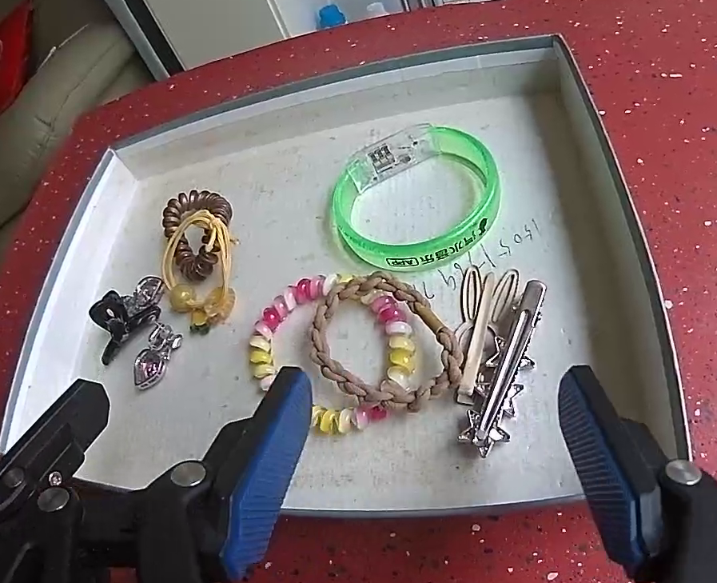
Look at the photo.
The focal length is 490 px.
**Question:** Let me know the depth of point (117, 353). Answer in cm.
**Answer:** 24.3 cm

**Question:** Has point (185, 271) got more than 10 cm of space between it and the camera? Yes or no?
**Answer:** yes

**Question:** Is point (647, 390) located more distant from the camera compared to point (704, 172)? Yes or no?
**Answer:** no

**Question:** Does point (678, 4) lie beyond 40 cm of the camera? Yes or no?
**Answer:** no

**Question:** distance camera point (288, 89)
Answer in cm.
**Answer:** 25.7 cm

